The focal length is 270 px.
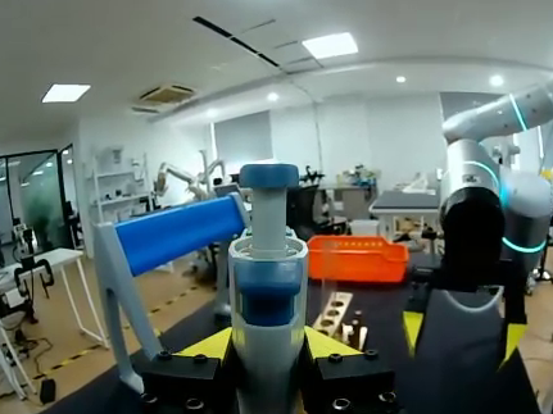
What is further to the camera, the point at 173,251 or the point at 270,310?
the point at 173,251

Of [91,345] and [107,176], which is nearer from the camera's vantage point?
[91,345]

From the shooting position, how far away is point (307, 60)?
3475mm

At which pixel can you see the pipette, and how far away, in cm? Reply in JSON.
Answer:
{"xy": [268, 344], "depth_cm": 8.4}

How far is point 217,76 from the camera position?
145.40 inches

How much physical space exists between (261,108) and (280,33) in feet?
9.972

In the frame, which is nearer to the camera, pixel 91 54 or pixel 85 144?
pixel 91 54

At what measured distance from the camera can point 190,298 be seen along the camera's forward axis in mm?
2372

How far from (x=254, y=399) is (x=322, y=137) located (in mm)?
5694

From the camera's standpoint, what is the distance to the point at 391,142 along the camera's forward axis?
16.123 feet

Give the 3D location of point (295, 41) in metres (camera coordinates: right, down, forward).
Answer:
(0.243, -1.977, 2.814)

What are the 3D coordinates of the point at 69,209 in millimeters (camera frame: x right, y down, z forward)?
(-4416, -39, 4633)

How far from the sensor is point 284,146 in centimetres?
589.0

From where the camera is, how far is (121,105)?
3946 mm

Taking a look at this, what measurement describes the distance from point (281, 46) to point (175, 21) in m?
1.404

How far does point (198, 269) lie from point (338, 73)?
11.337 feet

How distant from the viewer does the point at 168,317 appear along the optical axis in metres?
2.013

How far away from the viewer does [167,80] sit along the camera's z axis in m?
3.412
